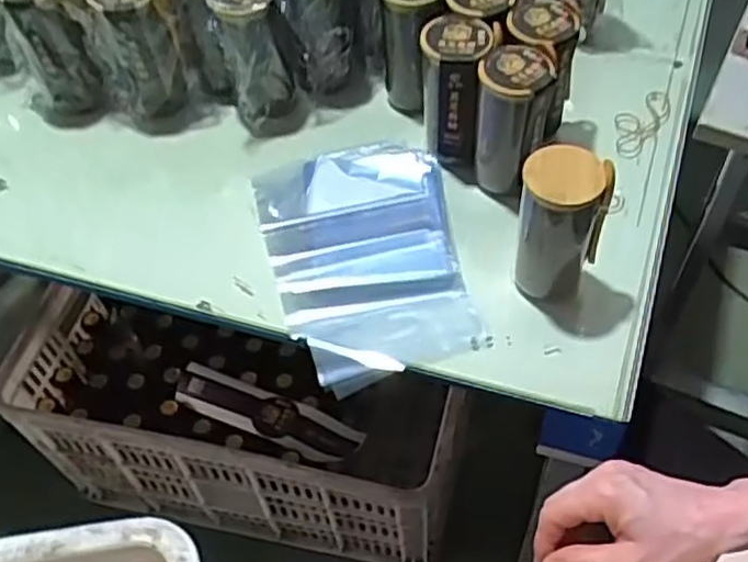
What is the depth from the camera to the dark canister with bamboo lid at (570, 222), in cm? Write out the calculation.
Edge pixels: (567, 143), (555, 301)
Real size across the line of sight ≈ 14.3 cm
Size in pixels = sqrt((567 - 555)^2 + (301 - 143)^2) = 158 px
Focal length ≈ 790 px
Depth = focal length * real size / size in pixels = 790 * 14.3 / 158 = 71.5 cm
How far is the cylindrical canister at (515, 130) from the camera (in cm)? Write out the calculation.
Edge pixels: (517, 44), (510, 196)
Real size across the line of sight ≈ 15.4 cm
Size in pixels = sqrt((517 - 510)^2 + (196 - 44)^2) = 152 px
Depth = focal length * real size / size in pixels = 790 * 15.4 / 152 = 80.0 cm
